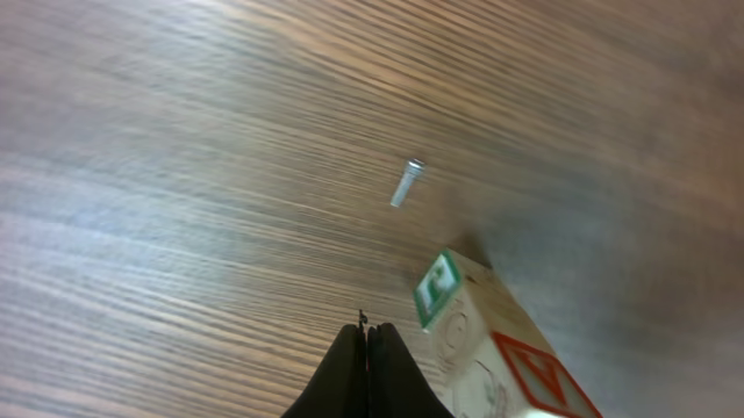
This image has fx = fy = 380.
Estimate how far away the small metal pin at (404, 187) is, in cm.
16.7
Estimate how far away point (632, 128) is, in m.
0.164
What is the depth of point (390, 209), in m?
0.170
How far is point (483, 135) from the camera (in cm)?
16.1
